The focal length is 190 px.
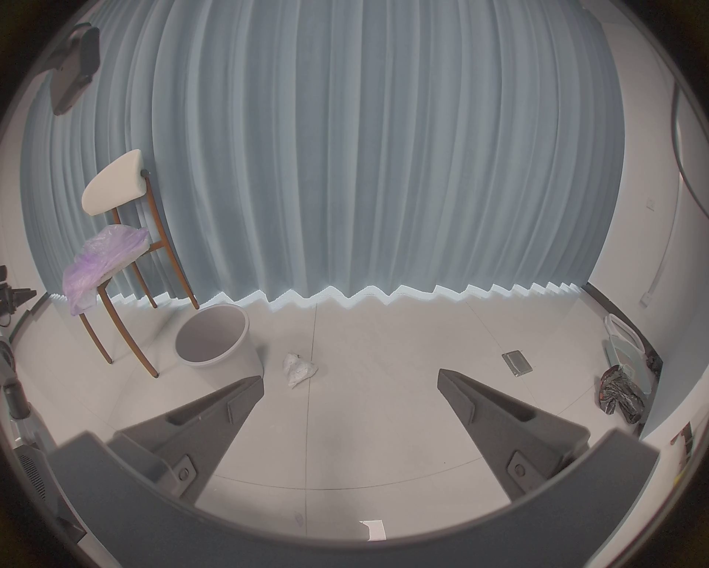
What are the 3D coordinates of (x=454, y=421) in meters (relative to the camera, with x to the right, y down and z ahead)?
(0.301, 0.405, 0.447)

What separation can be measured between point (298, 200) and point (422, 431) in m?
0.839

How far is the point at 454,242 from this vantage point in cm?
79.5

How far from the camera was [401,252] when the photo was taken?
31.73 inches

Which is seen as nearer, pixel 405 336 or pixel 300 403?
pixel 300 403

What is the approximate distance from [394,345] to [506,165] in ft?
2.963

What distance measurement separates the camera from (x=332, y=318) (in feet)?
2.703

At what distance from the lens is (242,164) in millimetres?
555

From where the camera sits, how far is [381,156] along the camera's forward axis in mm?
603

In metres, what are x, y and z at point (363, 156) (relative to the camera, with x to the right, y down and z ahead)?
(0.036, -0.442, 0.579)

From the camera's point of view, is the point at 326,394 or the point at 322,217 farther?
the point at 322,217

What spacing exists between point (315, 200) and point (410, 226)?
39.8cm

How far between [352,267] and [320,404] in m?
0.538

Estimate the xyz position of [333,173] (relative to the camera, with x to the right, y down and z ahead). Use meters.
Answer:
(-0.072, -0.412, 0.639)

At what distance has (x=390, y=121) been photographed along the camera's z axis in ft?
1.756

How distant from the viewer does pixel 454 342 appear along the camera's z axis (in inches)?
27.58

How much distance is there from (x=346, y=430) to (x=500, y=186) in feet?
3.542

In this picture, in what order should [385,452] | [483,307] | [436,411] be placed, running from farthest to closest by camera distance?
[483,307] → [436,411] → [385,452]

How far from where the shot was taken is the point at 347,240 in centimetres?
74.2

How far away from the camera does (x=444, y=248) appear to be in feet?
2.654

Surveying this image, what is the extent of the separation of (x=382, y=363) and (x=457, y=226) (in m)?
0.650

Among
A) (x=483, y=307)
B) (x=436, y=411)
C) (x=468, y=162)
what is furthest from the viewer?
(x=483, y=307)

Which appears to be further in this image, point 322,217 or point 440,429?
point 322,217
